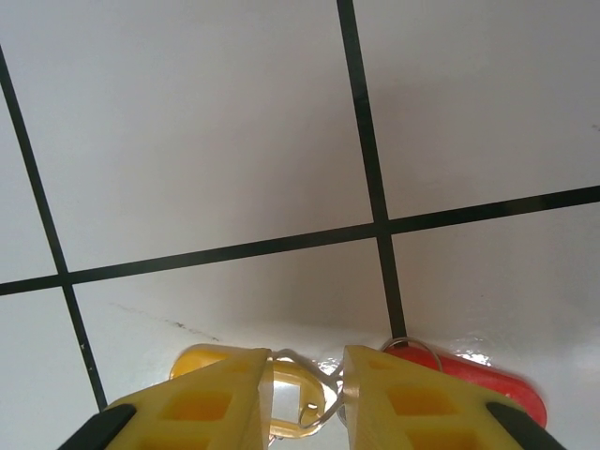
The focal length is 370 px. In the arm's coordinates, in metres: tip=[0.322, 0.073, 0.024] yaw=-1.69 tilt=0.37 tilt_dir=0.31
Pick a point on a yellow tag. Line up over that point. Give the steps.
Yellow tag: pixel (298, 398)
Where the gripper would land: (315, 340)
Error right in the image ≈ -0.006 m
Error up in the image ≈ -0.019 m
Image right, in the arm's axes = (cos(yaw), sin(yaw)) = (cos(-1.69), sin(-1.69)) = (-0.119, -0.993)
Image up, in the arm's axes = (-sin(yaw), cos(yaw)) = (0.993, -0.119)
Move = error right × image right + error up × image up = -0.006 × (-0.119, -0.993) + (-0.019) × (0.993, -0.119) = (-0.018, 0.008) m
Goal = tip + move = (0.322, 0.073) + (-0.018, 0.008) = (0.304, 0.081) m
Length of the move = √((-0.018)² + 0.008²) = 0.01970 m
Lined up to begin with (within 0.02 m)? 0.01970 < 0.02, so yes
